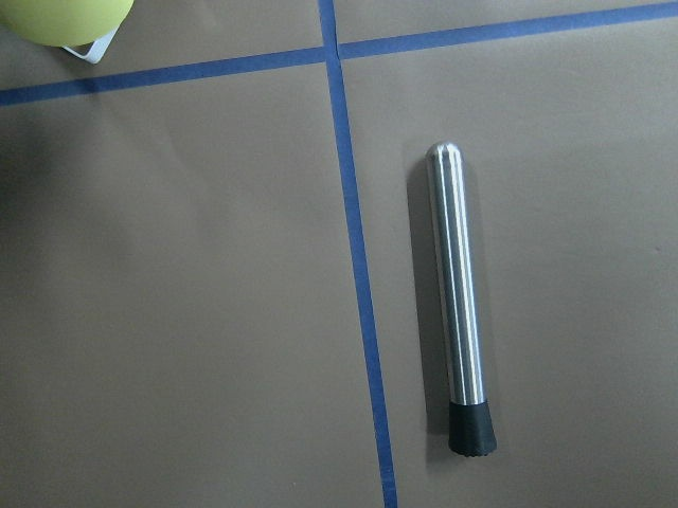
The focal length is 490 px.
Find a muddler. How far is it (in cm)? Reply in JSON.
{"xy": [459, 308], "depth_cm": 32.4}
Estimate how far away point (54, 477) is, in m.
0.348
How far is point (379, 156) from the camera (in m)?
0.330
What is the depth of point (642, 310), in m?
0.346
